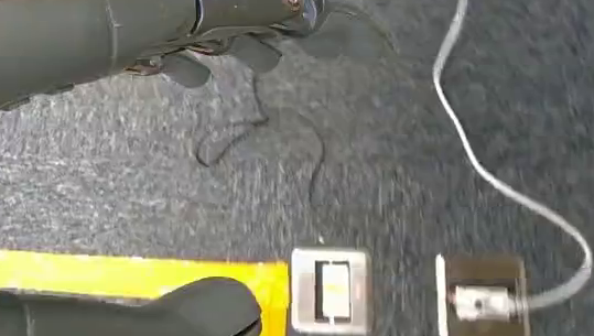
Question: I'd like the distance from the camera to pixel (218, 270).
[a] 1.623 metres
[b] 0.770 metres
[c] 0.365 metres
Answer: b

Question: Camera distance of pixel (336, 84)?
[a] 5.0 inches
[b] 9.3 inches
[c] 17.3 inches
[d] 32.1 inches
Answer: d

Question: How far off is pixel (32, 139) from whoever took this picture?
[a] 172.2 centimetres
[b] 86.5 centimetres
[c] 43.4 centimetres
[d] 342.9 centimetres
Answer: b

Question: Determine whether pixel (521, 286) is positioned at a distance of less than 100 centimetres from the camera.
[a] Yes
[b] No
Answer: a

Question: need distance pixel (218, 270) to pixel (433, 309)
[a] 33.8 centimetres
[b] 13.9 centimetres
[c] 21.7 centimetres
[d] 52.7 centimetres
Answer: a

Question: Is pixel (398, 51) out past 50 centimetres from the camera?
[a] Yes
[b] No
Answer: a

